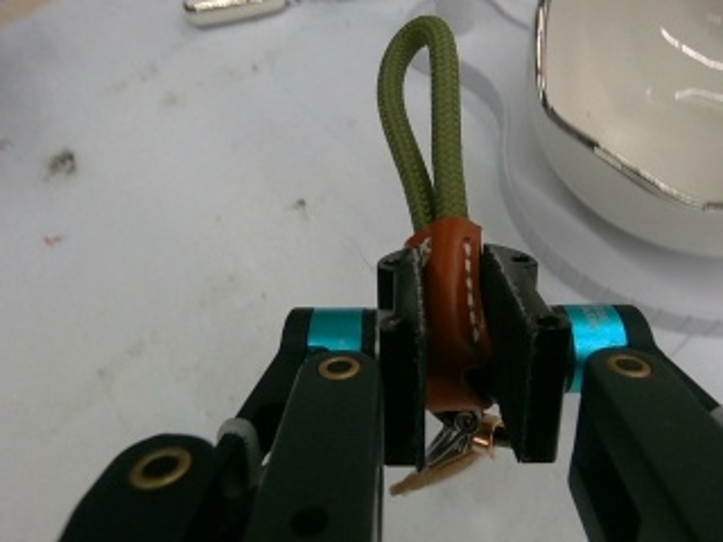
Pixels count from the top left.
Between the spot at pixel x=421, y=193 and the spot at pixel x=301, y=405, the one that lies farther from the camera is the spot at pixel x=421, y=193.
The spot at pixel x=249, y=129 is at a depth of 28.4 cm.
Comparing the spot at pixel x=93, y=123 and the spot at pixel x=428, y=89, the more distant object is the spot at pixel x=93, y=123.
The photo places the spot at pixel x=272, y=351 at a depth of 21.6 cm.
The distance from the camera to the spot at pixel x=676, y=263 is 18.2 cm.
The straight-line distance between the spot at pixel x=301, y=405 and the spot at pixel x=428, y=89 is 24.5 cm.
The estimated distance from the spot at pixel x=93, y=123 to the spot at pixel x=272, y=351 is 20.4 cm.
